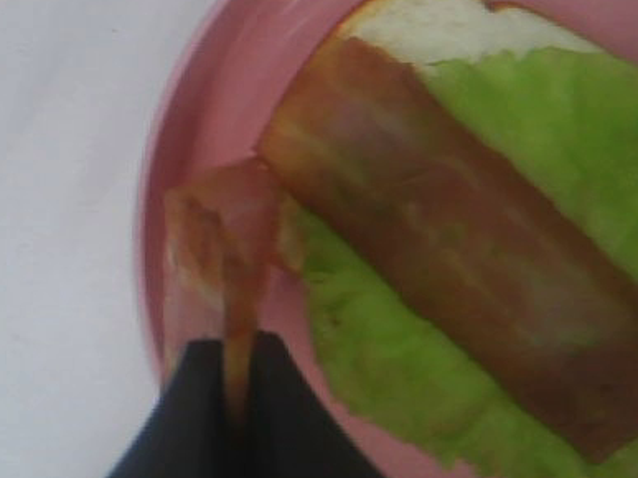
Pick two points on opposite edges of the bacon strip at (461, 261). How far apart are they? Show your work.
True size ≈ 4.4 cm
Edges: (416, 310), (532, 186)
Apparent size = √((532 − 416)² + (310 − 186)²) = 170 px
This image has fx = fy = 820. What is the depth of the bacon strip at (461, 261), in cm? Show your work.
Depth = focal length × true size ÷ apparent size = 820 × 4.4 ÷ 170 = 21.2 cm
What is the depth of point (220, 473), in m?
0.10
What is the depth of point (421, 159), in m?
0.21
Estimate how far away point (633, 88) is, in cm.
21.9
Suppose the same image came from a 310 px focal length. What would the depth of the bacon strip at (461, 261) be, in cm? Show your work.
Depth = focal length × true size ÷ apparent size = 310 × 4.4 ÷ 170 = 8.0 cm
